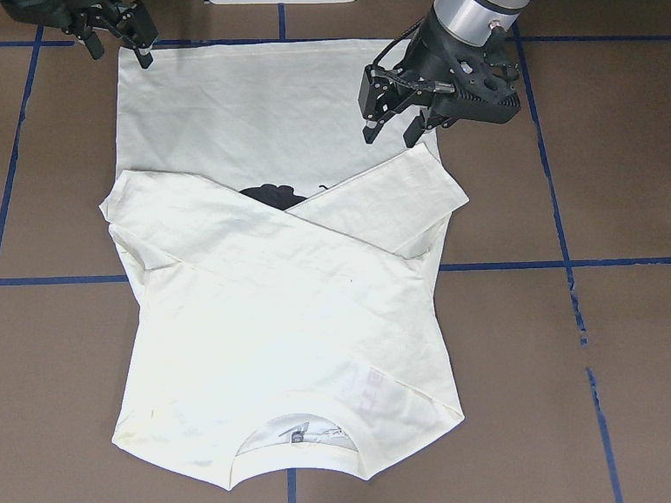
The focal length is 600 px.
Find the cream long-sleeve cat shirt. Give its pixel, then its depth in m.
(279, 291), 0.816 m
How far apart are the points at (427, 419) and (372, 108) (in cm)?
39.9
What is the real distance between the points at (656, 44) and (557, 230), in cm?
41.1
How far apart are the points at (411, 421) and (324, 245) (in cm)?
25.6
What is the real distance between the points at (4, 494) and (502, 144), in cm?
81.2
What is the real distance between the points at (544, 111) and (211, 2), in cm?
58.2
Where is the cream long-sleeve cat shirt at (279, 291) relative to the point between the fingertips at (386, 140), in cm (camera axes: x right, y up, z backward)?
-13.7, -19.8, -8.8
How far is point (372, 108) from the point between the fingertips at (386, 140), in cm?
8.0
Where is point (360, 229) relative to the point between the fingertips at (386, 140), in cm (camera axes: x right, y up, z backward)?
-2.4, -11.5, -13.8
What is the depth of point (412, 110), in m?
0.956
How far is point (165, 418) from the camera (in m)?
0.745
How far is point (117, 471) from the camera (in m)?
0.724
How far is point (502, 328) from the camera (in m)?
0.815
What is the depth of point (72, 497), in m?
0.707
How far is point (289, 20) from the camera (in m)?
1.019
